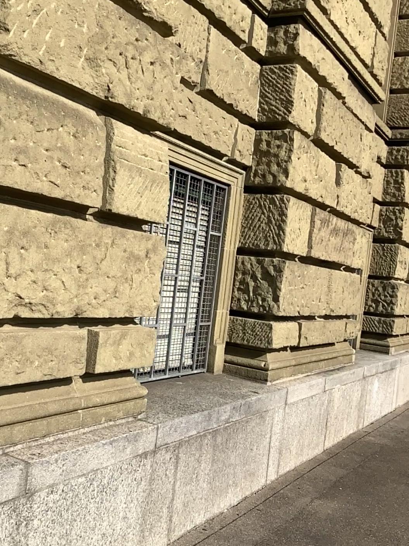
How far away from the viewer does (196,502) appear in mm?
3790

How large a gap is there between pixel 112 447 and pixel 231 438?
138 centimetres

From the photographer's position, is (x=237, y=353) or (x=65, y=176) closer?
(x=65, y=176)

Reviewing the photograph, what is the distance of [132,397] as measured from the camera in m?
3.36

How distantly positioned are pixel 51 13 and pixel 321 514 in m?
3.45

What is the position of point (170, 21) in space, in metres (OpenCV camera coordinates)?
(-0.18, -1.35, 3.39)

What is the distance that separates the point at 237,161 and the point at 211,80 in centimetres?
80

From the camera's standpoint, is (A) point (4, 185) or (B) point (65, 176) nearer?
(A) point (4, 185)

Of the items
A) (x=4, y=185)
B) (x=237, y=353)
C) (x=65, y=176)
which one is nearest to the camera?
(x=4, y=185)

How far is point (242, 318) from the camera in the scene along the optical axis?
4954 mm

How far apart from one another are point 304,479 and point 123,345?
2.42m

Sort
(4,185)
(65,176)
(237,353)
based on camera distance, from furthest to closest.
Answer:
(237,353)
(65,176)
(4,185)

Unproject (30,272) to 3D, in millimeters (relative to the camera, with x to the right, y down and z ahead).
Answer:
(-718, -2, 2576)

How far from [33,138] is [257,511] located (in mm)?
2866

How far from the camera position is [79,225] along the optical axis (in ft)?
9.16

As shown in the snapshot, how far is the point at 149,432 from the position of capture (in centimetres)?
321

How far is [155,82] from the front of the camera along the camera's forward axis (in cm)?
330

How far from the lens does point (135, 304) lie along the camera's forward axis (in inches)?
128

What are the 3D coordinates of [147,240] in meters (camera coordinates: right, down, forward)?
(-0.30, -0.17, 3.21)

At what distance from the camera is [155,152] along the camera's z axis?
3.28 meters

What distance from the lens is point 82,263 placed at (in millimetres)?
2851

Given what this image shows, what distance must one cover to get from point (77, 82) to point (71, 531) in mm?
1981
